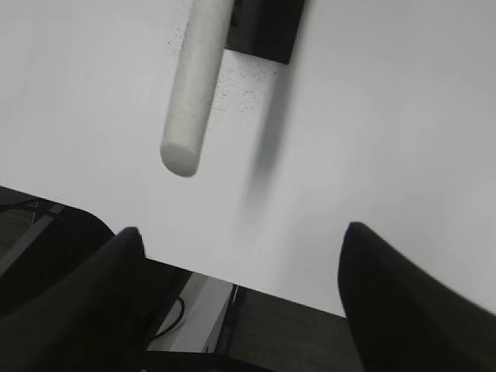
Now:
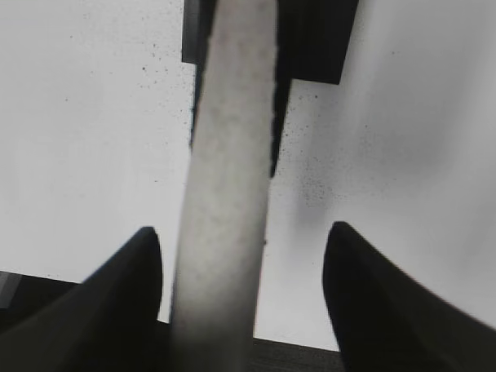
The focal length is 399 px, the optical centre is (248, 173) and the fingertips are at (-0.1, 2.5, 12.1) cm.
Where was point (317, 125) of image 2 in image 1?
[275, 92]
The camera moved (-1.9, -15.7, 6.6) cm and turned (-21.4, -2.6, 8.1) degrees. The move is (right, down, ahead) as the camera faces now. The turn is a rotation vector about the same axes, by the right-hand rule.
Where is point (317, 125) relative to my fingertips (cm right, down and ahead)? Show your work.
Match in image 1: (275, 92)
Lens distortion: small
Corrected for the turn = (275, 92) rotated by (21.4, 2.6, -8.1) degrees = (274, -90)
Shift in y = -90 - 125 = -215 px
Pixels from centre = -90 - 173 = -263 px
Depth = (focal length * move down - pixels from centre * move ahead) / shift = (399 * (-15.7) - (-263) * 6.6) / (-215) = (-6264.3 - (-1735.8)) / (-215) = -4528.5 / (-215) = 21.1 cm
Right of the camera = (x - centre x) * depth / focal length = (317 - 248) * 21.1 / 399 = 3.6 cm
Down from the camera = (y - centre y) * depth / focal length = (125 - 173) * 21.1 / 399 = -2.5 cm
From the fingertips = (right, down, depth) - fingertips = (3.6, -2.5, 21.1) - (-0.1, 2.5, 12.1) = (3.7, -5.0, 9.0) cm
If I closed now, would that point be between the fingertips? no
